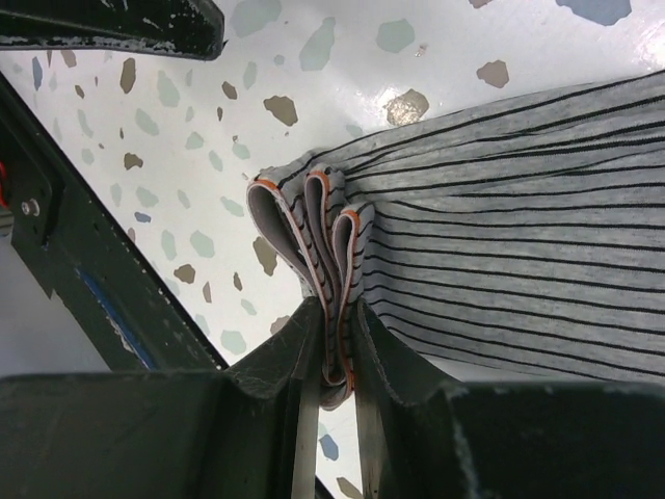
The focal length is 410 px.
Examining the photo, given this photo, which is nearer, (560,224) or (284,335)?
(284,335)

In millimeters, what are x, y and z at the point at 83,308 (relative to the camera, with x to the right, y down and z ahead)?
(-200, 41, 315)

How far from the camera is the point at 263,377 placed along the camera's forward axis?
0.250 feet

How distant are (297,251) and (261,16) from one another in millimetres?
103

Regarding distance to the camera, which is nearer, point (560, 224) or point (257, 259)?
point (560, 224)

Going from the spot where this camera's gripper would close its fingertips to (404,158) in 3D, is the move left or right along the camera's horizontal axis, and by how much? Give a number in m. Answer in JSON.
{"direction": "right", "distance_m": 0.025}

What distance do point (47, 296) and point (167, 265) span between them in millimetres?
178

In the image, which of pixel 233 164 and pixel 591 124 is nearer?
pixel 591 124

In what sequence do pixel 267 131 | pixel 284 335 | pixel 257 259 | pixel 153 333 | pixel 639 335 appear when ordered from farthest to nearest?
pixel 153 333, pixel 257 259, pixel 267 131, pixel 639 335, pixel 284 335

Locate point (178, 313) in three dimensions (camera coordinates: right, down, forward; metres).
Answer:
(-0.102, 0.036, 0.255)

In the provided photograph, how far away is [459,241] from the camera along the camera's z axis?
5.79 inches

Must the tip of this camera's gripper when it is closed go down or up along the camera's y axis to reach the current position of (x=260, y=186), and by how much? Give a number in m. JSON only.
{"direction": "up", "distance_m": 0.039}

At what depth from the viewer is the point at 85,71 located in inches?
9.52

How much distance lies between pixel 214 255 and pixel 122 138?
3.69 inches

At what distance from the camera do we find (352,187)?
0.161 metres

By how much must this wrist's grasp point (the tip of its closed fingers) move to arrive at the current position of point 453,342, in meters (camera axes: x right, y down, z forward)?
(0.045, 0.016, 0.009)

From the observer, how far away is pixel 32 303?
0.367m

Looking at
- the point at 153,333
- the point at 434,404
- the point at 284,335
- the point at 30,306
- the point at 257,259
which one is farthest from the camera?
the point at 30,306

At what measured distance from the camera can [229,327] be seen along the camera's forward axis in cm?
23.3

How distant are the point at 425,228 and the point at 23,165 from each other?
0.990 feet

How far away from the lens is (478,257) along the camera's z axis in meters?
0.145

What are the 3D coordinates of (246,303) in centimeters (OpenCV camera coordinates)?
(-5.1, 2.5, 22.0)

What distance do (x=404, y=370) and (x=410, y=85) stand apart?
10.4cm

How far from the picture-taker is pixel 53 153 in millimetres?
285

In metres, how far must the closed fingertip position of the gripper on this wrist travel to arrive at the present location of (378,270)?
0.028

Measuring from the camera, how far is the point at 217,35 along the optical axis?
103 mm

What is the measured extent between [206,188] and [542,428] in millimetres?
206
